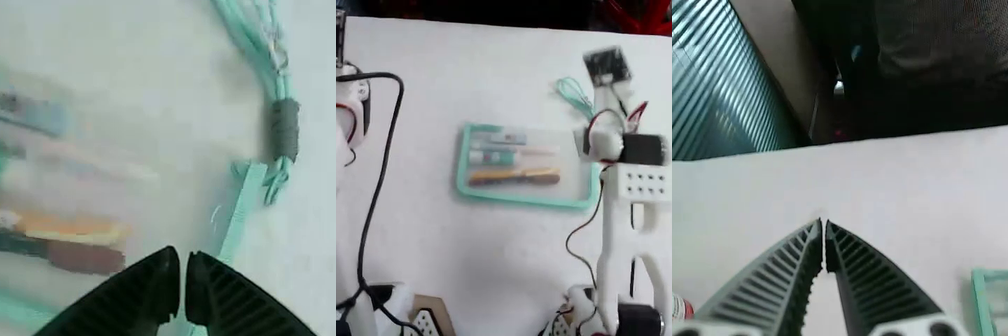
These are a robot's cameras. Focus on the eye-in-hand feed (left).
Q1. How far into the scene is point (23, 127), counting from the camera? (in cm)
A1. 27.8 cm

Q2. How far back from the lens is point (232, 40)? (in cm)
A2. 29.8 cm

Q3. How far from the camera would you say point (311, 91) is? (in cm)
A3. 30.2 cm

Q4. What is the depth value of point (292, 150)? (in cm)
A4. 28.2 cm

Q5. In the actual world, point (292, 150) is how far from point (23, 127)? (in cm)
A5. 15.8 cm

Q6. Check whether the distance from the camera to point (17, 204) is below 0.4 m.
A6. yes

